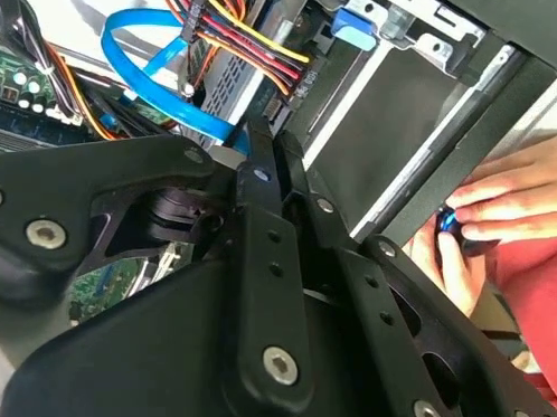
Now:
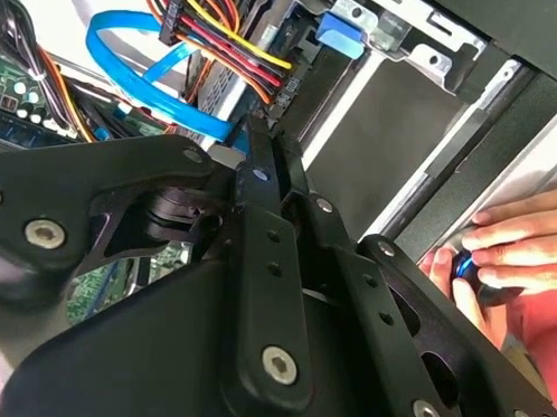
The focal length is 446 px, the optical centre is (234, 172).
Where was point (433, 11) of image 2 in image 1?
[440, 6]
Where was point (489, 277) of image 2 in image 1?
[471, 233]
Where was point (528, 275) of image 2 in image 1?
[506, 228]
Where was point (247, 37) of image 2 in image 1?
[257, 26]
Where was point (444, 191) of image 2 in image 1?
[445, 165]
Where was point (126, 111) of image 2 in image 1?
[132, 97]
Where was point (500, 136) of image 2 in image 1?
[496, 115]
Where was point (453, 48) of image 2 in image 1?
[457, 38]
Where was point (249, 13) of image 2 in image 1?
[256, 1]
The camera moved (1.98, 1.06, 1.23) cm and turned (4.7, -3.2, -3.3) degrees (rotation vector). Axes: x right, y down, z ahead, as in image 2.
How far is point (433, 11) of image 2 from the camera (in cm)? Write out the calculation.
Same point in image 1: (440, 6)
Lens distortion: small
Without the rotation = (440, 6) rotated by (-4.7, 3.2, 3.3) degrees = (474, 55)
Parallax in y = 55 - 11 = 44 px
Pixels from centre = 55 - 172 = -117 px
Depth = (focal length * move down - pixels from centre * move ahead) / parallax = (446 * 1.06 - (-117) * 1.23) / 44 = (472.76 - (-143.91)) / 44 = 616.67 / 44 = 14.0 cm
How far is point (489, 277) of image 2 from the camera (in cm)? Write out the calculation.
Same point in image 1: (471, 233)
Lens distortion: small
Without the rotation = (471, 233) rotated by (-4.7, 3.2, 3.3) degrees = (503, 288)
Parallax in x = 503 - 489 = 14 px
Pixels from centre = 503 - 234 = 269 px
Depth = (focal length * move right - pixels from centre * move ahead) / parallax = (446 * 1.98 - 269 * 1.23) / 14 = (883.08 - 330.87) / 14 = 552.21 / 14 = 39.4 cm
